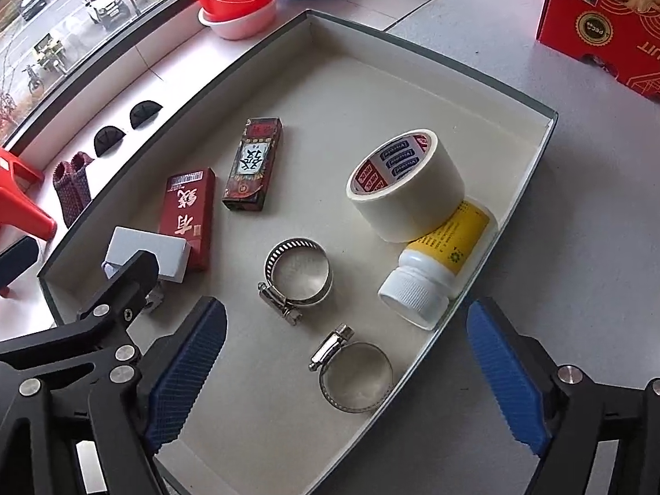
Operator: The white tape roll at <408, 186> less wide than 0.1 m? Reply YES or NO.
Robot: YES
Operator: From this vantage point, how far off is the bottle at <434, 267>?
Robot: ~0.151 m
